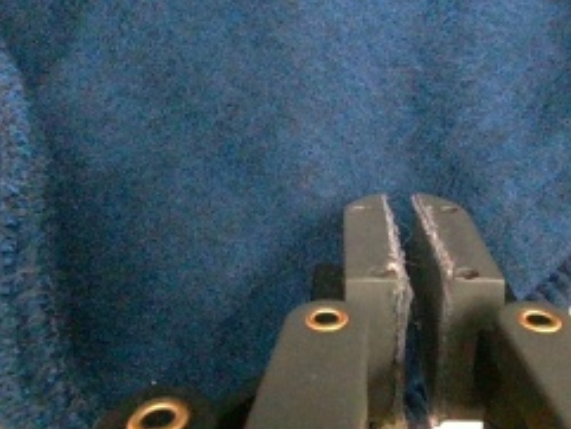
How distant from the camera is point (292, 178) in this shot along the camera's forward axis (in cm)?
10.2

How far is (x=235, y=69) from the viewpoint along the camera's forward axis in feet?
0.344

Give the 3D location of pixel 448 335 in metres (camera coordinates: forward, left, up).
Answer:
(0.074, -0.024, -0.018)

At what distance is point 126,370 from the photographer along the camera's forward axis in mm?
101

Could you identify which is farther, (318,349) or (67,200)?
(67,200)

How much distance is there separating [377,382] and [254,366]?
3.1 centimetres

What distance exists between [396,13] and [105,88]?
0.062 m

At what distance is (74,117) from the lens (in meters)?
0.105

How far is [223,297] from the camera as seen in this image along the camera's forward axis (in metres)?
0.101

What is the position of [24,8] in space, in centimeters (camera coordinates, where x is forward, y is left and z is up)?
(10.9, 5.1, 4.1)

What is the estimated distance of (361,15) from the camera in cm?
10.7

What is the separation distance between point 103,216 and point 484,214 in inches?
2.89

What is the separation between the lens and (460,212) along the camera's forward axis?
9.0 centimetres

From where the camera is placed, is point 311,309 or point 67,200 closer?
point 311,309

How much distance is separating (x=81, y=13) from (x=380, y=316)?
0.084m

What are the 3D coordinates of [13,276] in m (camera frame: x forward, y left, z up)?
(0.096, 0.047, -0.011)

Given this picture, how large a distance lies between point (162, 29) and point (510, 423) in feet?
0.307

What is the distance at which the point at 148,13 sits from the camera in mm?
106

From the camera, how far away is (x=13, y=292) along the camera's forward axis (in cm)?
9.5

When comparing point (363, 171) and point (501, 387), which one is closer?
point (501, 387)

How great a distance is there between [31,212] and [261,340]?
4.8 centimetres
